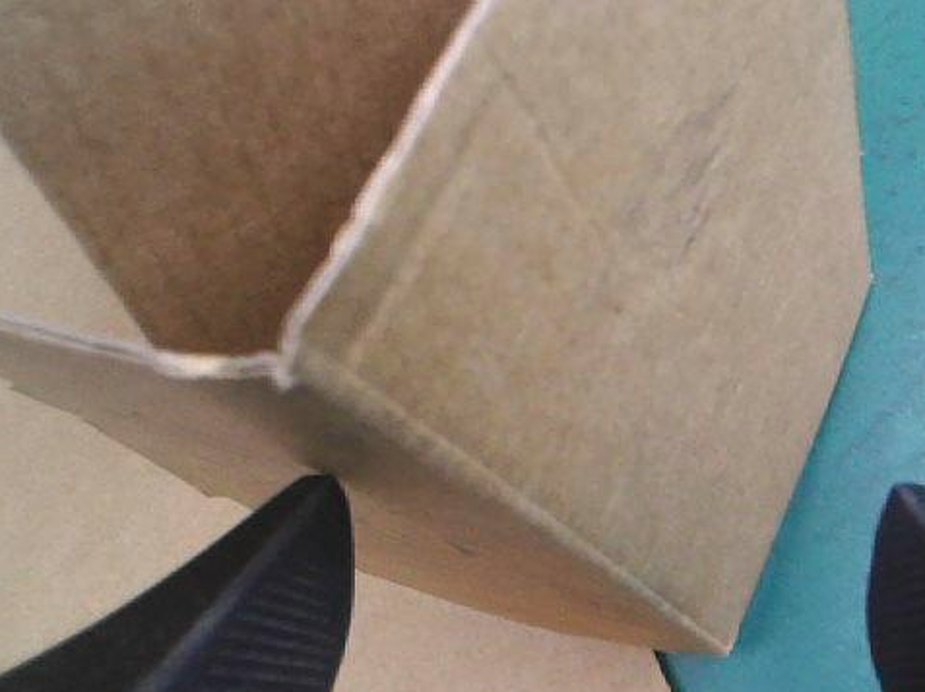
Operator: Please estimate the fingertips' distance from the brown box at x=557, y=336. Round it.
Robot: Approx. 3 centimeters.
